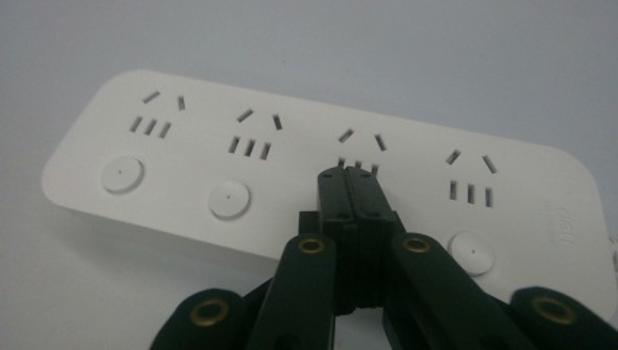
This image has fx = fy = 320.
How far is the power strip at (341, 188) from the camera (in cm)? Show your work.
True size ≈ 19.8 cm
Endpoints: (66, 137), (606, 238)
Apparent size = √((606 - 66)² + (238 - 137)²) = 549 px
Depth = focal length · true size / apparent size = 320 · 19.8 / 549 = 11.5 cm
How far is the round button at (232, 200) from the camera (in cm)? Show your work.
True size ≈ 1.4 cm
Endpoints: (209, 200), (249, 200)
Apparent size = 249 - 209 = 40 px
Depth = focal length · true size / apparent size = 320 · 1.4 / 40 = 11.2 cm
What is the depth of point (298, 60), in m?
0.184
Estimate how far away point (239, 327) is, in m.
0.056
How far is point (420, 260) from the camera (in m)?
0.067
